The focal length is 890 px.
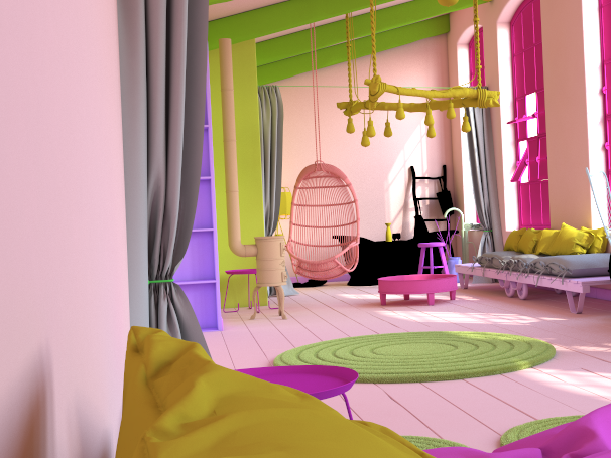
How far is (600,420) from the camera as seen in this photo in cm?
211

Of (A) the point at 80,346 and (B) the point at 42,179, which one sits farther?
(A) the point at 80,346

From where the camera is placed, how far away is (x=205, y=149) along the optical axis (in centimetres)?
841

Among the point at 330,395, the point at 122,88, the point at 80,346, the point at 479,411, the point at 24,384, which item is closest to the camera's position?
the point at 24,384

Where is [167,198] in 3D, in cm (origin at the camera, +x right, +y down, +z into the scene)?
(-55, -12, 362)

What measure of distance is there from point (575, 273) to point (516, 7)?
4.76 m

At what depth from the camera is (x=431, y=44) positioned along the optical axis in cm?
1407

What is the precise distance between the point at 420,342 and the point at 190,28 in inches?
134

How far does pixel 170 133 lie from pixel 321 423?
9.18 ft

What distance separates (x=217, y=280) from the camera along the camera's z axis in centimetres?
820

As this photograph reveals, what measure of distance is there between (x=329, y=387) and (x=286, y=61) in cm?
1112

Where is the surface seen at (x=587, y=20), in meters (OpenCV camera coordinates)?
(3.00, -2.23, 9.32)

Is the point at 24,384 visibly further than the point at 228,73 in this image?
No

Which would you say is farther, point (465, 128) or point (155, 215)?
point (465, 128)

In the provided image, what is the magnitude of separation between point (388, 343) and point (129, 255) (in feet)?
10.8

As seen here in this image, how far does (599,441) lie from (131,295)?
6.43ft

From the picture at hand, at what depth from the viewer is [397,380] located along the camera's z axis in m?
5.16

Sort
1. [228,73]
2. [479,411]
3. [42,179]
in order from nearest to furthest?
[42,179] → [479,411] → [228,73]

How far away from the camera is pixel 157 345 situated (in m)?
1.20

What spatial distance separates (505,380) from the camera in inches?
198

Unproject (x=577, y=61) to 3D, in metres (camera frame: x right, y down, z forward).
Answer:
(2.95, -1.82, 9.49)

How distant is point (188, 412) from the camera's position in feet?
3.04

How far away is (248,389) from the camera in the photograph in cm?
104
